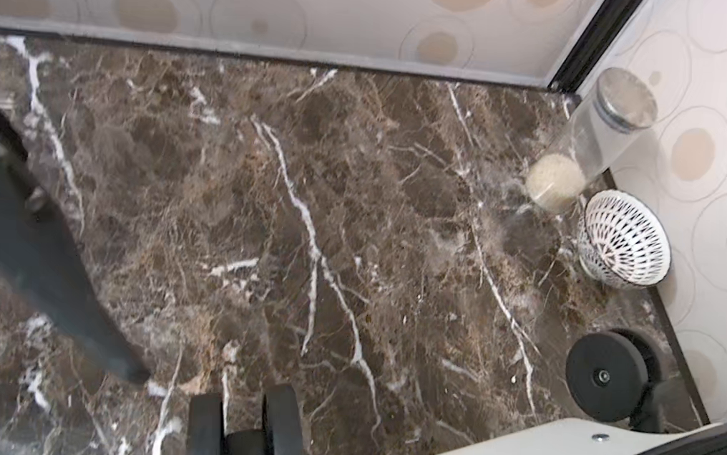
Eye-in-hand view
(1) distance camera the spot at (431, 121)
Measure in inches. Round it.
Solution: It's 23 in away.
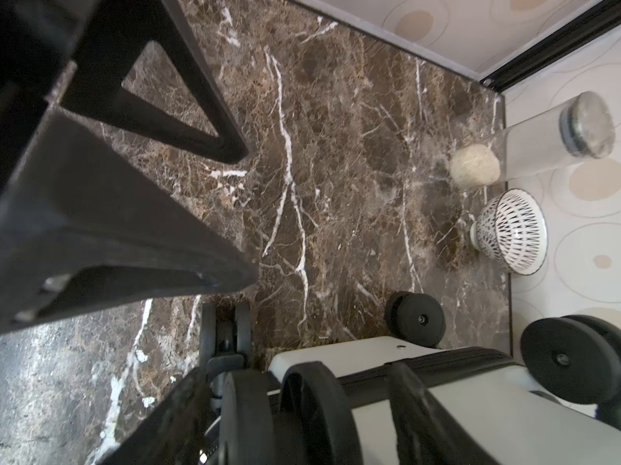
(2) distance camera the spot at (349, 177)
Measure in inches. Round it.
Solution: It's 14 in away.
